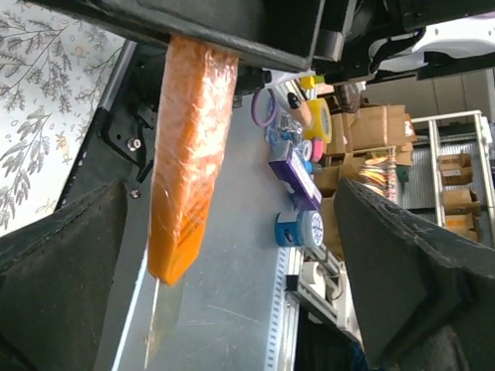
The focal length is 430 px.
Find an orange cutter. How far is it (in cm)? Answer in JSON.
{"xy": [190, 152], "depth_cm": 13.0}
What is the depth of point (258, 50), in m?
0.12
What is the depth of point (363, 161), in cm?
344.6
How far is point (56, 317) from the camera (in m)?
0.09
